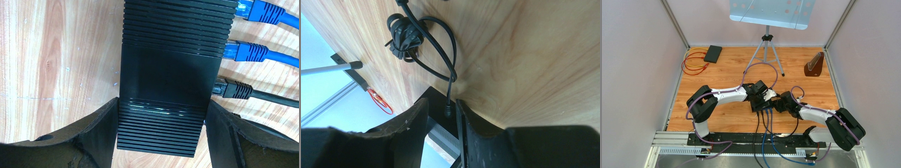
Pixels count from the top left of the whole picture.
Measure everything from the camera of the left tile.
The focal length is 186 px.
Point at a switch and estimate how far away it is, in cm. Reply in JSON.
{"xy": [168, 70], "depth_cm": 12.1}
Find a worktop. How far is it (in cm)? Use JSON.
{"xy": [44, 52], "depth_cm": 14.6}
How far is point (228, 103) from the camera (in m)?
0.165
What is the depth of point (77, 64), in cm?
15.0
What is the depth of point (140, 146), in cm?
14.7
